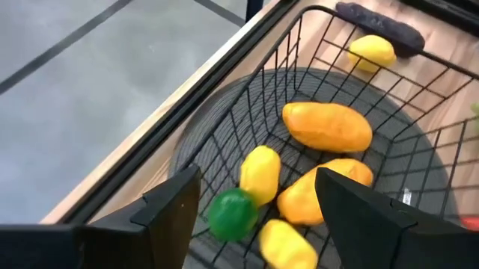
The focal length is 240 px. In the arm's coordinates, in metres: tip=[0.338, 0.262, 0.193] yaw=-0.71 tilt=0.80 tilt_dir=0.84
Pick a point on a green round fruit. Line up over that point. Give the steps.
Green round fruit: at (233, 214)
Going straight down, the gripper lands at: (248, 219)
Gap right in the picture: about -0.016 m
Gap up in the picture: about 0.005 m
Picture right, in the arm's axes = (cos(yaw), sin(yaw)) = (cos(-0.71), sin(-0.71)) = (0.758, -0.652)
Picture up, in the arm's axes = (-sin(yaw), cos(yaw)) = (0.652, 0.758)
Move = gap right * picture right + gap up * picture up = -0.016 * (0.758, -0.652) + 0.005 * (0.652, 0.758) = (-0.009, 0.014) m
Target = tip + move = (0.338, 0.262) + (-0.009, 0.014) = (0.329, 0.276) m
Distance to move = sqrt((-0.009)^2 + 0.014^2) = 0.017 m
Already lined up (within 0.02 m)? 0.017 < 0.02, so yes
